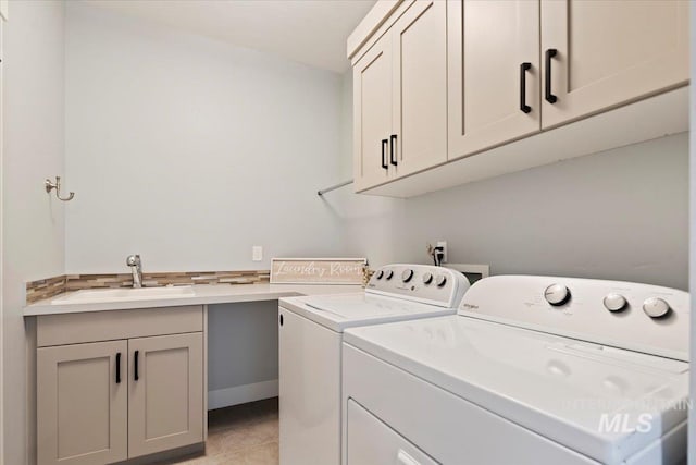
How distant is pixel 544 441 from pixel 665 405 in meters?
0.20

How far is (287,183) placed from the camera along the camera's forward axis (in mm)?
2732

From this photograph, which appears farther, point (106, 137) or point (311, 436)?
point (106, 137)

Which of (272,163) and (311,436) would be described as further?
(272,163)

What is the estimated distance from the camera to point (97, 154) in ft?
7.04

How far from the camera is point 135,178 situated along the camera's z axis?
7.34ft

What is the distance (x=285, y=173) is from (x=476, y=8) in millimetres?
1832

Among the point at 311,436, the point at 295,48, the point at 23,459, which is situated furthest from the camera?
the point at 295,48

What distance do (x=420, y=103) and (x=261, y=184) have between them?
5.02 ft

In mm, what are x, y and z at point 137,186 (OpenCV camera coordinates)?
(-1356, -294, 2242)

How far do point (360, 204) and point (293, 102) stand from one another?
98cm

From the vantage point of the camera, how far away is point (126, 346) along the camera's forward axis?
1687mm

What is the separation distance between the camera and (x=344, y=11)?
2.12 meters

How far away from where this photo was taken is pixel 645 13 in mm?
769

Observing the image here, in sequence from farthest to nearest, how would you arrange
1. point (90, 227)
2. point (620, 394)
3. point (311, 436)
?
point (90, 227), point (311, 436), point (620, 394)

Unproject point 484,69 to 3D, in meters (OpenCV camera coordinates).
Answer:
(0.45, -0.54, 1.14)

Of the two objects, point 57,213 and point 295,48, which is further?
point 295,48

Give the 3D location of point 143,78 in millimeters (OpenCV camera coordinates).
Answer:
(-1338, -1001, 2271)

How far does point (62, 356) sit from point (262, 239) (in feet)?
4.35

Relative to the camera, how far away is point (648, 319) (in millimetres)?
808

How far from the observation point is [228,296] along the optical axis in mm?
1909

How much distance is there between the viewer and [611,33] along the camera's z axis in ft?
2.70

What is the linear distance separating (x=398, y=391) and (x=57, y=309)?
5.25 feet
